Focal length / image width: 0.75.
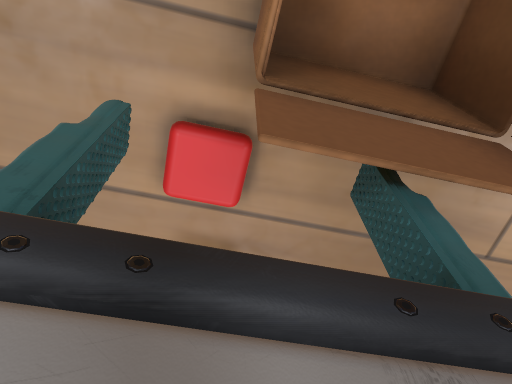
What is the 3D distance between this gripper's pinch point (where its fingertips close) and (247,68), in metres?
0.102

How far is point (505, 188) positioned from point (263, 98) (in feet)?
0.320

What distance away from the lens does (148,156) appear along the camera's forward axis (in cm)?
29.3

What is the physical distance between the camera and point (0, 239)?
6.5 centimetres

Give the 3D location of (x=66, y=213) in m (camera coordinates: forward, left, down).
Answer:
(0.116, 0.057, 0.006)

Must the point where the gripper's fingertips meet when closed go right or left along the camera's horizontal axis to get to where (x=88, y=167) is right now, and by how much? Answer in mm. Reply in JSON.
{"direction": "left", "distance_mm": 51}

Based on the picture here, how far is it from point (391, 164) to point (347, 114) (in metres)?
0.050

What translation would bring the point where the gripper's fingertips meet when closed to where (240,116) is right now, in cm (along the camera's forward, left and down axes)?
(9.5, 0.7, -3.6)

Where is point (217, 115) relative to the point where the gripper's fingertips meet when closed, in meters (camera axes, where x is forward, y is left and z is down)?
(0.094, 0.024, -0.036)

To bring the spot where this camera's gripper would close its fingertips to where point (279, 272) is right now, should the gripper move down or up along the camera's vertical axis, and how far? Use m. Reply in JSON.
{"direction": "down", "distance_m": 0.034}

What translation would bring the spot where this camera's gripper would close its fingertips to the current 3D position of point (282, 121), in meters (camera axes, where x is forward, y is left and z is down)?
(-0.042, -0.014, -0.007)

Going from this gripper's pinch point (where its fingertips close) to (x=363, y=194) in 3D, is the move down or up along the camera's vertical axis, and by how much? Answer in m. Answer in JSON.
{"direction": "down", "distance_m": 0.020}

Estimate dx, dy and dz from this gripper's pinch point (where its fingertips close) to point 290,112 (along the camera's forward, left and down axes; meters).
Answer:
(-0.029, -0.018, -0.013)

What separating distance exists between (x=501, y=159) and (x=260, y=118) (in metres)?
0.109

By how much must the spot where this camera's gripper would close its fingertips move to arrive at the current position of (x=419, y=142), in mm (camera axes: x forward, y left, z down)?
(-24, -72, -2)

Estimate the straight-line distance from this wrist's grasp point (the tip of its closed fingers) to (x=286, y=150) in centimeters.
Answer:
11.2

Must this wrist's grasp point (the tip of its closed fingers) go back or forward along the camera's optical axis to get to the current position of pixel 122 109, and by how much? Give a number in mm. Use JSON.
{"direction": "back", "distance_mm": 22}

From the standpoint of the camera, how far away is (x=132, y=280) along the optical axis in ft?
0.209

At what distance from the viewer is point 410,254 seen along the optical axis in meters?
0.132

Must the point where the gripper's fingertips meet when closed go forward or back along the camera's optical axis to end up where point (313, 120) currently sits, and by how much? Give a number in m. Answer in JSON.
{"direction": "back", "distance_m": 0.032}
